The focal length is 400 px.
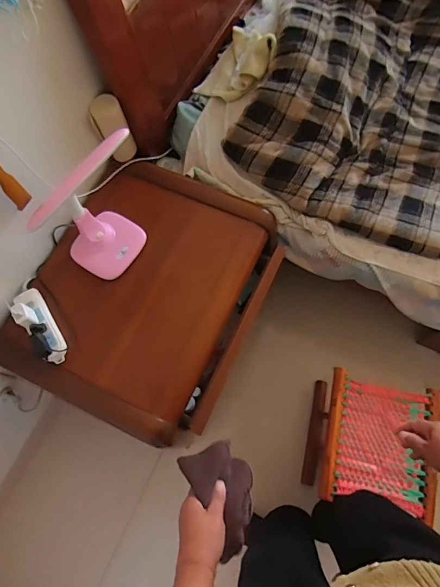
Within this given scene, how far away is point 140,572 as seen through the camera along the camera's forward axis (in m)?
1.222

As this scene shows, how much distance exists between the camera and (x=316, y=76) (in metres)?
0.913

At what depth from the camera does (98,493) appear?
4.035 feet

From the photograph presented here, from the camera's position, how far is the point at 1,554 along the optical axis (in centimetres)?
110.7

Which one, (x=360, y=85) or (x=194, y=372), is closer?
(x=194, y=372)

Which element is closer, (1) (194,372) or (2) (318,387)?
(1) (194,372)

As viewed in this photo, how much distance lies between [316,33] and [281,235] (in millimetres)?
484

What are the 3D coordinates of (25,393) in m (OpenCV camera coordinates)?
(-0.505, 0.260, 1.027)

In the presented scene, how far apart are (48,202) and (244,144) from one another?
494mm

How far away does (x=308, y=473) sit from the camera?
1170 mm

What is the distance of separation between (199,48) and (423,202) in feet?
2.279

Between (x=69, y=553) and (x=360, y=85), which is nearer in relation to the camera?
(x=360, y=85)

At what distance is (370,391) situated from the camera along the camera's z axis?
99.7cm

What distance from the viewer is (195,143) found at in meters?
0.983

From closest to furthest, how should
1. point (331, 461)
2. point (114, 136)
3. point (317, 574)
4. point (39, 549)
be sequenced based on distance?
point (114, 136) < point (317, 574) < point (331, 461) < point (39, 549)

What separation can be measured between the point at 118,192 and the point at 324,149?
50.0cm

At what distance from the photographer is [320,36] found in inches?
37.36

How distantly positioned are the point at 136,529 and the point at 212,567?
943 mm

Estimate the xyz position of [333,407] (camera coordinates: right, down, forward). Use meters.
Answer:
(0.285, 0.287, 0.995)

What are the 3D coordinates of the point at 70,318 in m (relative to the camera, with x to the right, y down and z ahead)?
(-0.327, 0.054, 0.866)

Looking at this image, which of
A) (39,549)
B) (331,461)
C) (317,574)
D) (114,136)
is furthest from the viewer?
(39,549)

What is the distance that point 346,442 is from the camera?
962mm

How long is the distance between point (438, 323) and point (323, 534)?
625 mm
